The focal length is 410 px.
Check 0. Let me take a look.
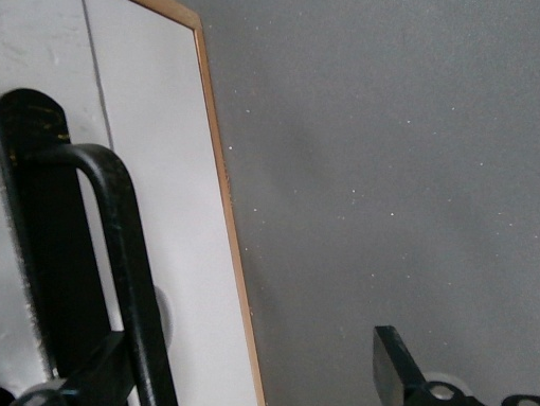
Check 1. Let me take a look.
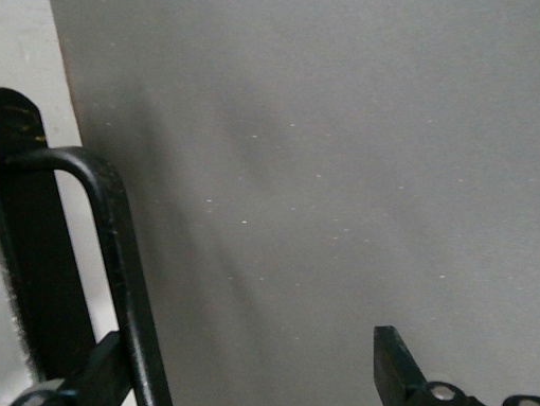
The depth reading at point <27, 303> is 15 centimetres.
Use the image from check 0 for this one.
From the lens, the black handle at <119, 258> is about 14 centimetres away.
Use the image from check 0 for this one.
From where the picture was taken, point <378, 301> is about 28 centimetres away.
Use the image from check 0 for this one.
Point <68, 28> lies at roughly 17 centimetres from the camera.
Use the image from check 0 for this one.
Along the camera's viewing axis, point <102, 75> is 18 centimetres out.
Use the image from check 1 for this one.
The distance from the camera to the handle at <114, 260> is 14 centimetres.
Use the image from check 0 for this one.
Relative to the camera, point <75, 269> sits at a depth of 15 centimetres.
